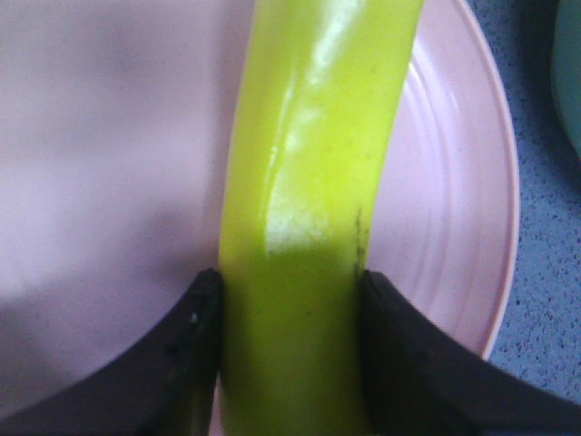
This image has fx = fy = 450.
more remote of point 233,201 and point 158,325:
point 233,201
point 4,338 camera depth (cm):
11
depth separation point 381,59 to point 499,341 (cm):
8
point 378,115 depth from viewpoint (cm):
12
spatial distance point 233,201 to point 158,325 (cm):
4
point 457,279 range from camera (cm):
16
